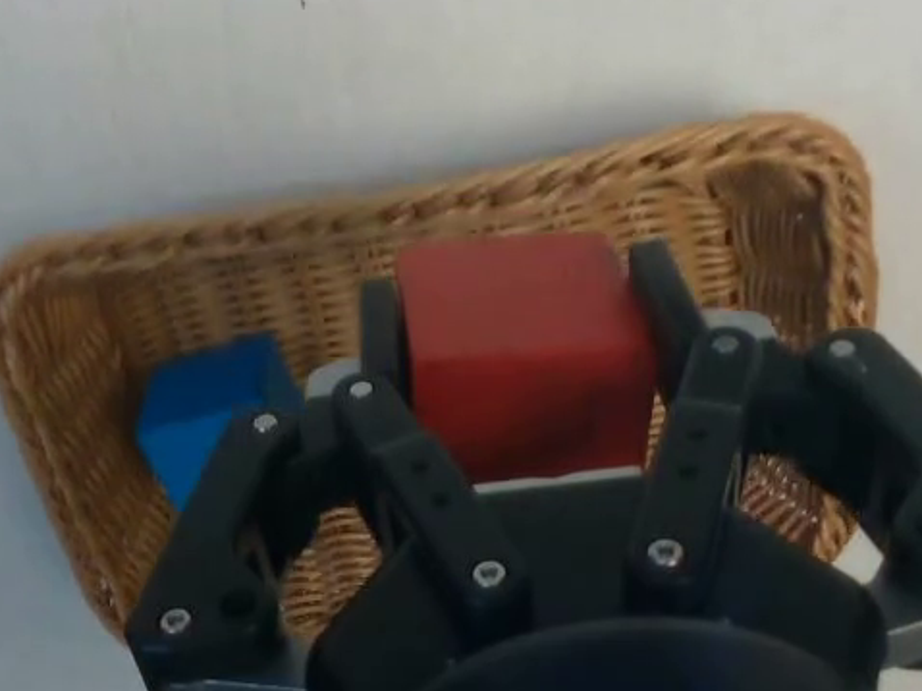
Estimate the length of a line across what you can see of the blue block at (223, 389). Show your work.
Real span ≈ 6.7 cm
Edge pixels: (147, 458), (277, 342)
Span in the image = √((277 − 147)² + (458 − 342)²) = 174 px
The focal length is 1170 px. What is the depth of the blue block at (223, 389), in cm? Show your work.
Depth = focal length × real span / span in the image = 1170 × 6.7 / 174 = 45.1 cm
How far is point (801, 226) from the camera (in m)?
0.39
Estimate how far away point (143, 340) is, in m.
0.45
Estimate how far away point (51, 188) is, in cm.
42.9
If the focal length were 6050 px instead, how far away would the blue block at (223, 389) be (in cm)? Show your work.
Depth = focal length × real span / span in the image = 6050 × 6.7 / 174 = 233.0 cm
